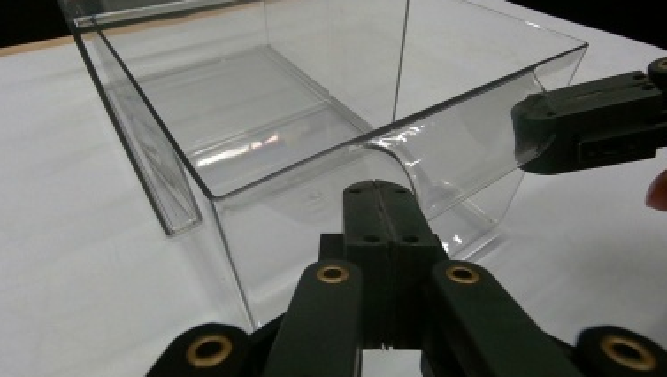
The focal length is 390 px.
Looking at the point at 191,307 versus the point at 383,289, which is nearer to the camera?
the point at 383,289

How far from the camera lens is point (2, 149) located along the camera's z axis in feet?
0.872

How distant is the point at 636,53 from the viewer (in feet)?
1.271

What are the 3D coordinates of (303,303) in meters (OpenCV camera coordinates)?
(-0.005, 0.019, 0.063)

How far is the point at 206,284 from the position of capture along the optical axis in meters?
0.188

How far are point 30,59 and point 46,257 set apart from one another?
272 millimetres

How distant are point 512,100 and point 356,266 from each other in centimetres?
6.9

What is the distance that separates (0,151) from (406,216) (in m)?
0.306

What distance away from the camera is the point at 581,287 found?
18.7 cm

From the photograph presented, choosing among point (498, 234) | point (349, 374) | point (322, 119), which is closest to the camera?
point (349, 374)

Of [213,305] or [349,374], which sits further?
[213,305]

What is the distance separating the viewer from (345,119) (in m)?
0.291

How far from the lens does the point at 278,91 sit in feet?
1.021

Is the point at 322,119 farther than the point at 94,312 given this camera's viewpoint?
Yes

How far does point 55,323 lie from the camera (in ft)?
0.568

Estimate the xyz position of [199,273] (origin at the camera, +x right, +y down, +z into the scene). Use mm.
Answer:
(-67, 43, 193)

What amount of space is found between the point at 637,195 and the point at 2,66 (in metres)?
0.523

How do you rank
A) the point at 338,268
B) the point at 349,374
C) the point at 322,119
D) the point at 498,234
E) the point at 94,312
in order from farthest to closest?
the point at 322,119 → the point at 498,234 → the point at 94,312 → the point at 338,268 → the point at 349,374

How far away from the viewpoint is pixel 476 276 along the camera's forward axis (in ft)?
0.225

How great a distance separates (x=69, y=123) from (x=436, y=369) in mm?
321

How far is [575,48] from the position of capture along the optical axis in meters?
0.131

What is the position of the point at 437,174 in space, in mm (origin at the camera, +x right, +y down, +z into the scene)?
(28, -4, 102)

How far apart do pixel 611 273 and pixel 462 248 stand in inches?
2.94
